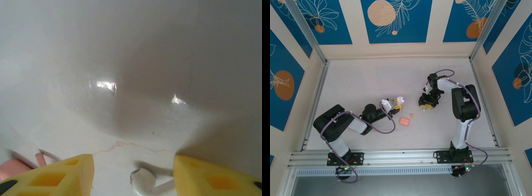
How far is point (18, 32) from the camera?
85 mm

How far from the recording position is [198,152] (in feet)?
0.271

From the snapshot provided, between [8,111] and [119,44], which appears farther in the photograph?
[8,111]

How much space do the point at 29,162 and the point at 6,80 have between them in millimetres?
106

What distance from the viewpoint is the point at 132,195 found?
0.131m

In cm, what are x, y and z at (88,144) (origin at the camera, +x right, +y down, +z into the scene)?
(-2.8, 3.1, 11.6)

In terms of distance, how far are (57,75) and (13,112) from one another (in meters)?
0.070

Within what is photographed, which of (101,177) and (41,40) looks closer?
(41,40)

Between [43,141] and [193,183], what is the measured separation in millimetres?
120

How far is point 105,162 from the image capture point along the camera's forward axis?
0.121 meters

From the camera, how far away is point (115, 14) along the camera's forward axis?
0.203 ft

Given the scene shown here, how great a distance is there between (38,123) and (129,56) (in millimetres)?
95

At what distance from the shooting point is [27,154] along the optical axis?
169mm

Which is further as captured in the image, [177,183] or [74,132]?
[74,132]

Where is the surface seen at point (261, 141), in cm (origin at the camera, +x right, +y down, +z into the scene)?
(5.1, 1.7, 6.7)

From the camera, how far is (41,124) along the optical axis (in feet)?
0.410

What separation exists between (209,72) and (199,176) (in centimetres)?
4.0

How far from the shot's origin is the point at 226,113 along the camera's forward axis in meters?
0.066

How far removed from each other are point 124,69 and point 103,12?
0.023m

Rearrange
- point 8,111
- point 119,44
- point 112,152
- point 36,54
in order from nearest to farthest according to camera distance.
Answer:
point 119,44 → point 36,54 → point 112,152 → point 8,111

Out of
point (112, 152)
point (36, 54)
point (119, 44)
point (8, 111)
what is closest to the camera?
point (119, 44)

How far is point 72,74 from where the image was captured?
0.282 feet

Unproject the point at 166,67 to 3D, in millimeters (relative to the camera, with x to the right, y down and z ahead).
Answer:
(13, -11, 66)
